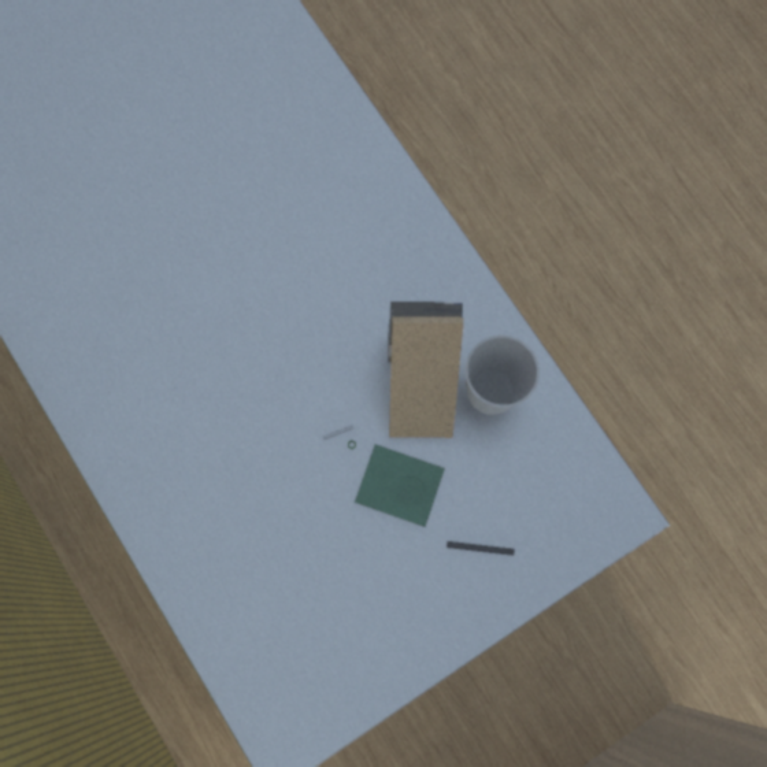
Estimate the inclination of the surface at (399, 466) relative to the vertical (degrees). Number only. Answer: 90
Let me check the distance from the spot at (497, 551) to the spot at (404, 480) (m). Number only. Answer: 0.134
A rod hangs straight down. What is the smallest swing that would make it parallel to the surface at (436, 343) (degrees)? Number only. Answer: 33
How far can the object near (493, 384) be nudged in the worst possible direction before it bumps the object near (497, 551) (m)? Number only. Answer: 0.152
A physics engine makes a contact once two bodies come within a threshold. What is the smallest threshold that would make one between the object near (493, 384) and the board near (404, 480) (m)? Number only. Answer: 0.080
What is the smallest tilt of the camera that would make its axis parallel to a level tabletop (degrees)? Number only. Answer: 77
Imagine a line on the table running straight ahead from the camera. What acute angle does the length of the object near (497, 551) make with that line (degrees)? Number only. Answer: 88
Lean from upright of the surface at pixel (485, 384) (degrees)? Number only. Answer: 90
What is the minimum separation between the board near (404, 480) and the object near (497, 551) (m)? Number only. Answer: 0.029
